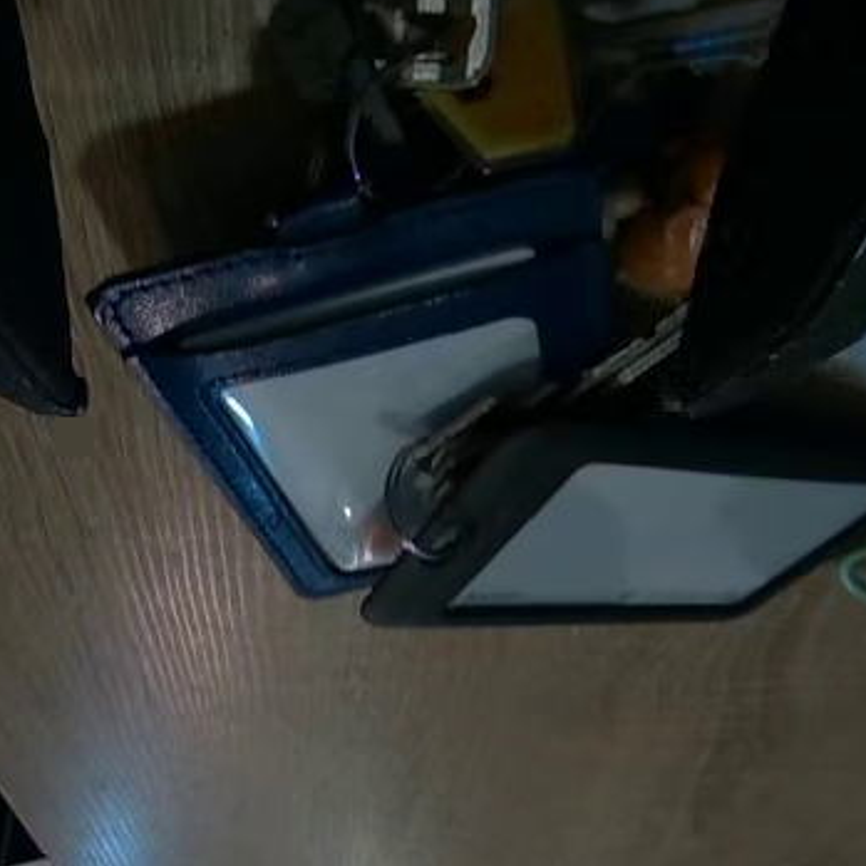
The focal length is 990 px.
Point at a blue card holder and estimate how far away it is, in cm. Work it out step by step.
Pixel: (306, 358)
Edges: (195, 444), (606, 342)
Span in pixels = √((606 - 195)² + (444 - 342)²) = 423 px
Real span ≈ 6.2 cm
Distance from the camera = focal length × real span / span in pixels = 990 × 6.2 / 423 = 14.5 cm
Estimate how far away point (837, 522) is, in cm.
18.3
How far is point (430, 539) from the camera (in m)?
0.170
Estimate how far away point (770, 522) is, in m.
0.180
